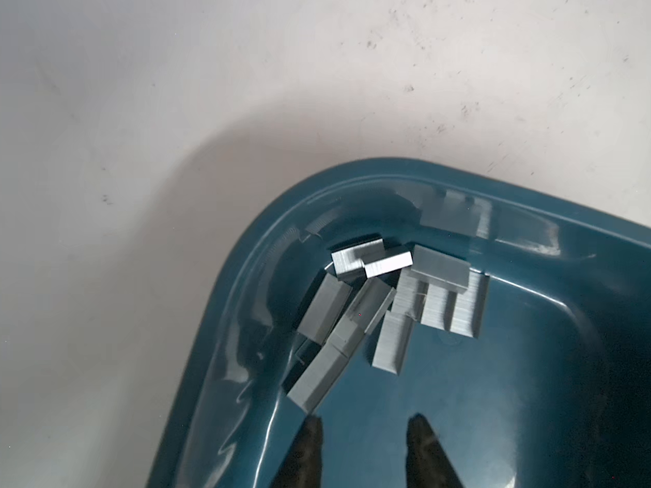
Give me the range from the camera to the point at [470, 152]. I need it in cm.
15.8 centimetres
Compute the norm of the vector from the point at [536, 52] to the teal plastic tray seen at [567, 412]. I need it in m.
0.158 metres
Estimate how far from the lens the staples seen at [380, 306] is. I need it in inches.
5.9 inches
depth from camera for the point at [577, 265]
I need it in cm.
11.5 centimetres
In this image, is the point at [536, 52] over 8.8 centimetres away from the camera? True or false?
true
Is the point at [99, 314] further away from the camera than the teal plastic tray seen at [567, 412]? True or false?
true
